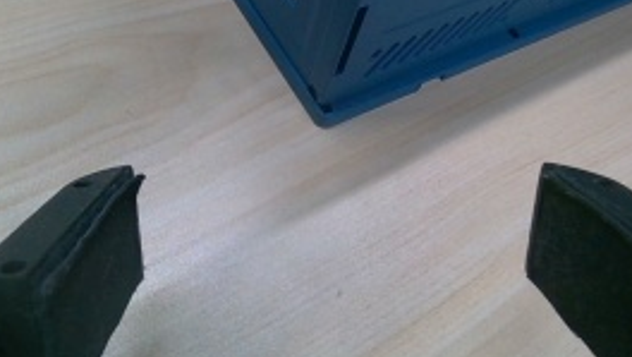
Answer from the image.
Question: what depth is pixel (175,85) at
I need it in millimetres. Leave out the unit.
Answer: 157

Question: Need depth of pixel (137,137) from the camera. I need it in millimetres. Leave out the unit.
Answer: 146

Question: the depth at pixel (73,238)? I need it in millimetres. Leave out the unit.
Answer: 71

Question: Which is at less depth: pixel (487,22) or pixel (87,341)?
Answer: pixel (87,341)

Question: Estimate how far from the lens pixel (281,111) is. I need it in millimetres. Leave out the unit.
Answer: 161

Question: For this image, determine the depth of pixel (606,293). I need it in millimetres. Leave out the unit.
Answer: 79

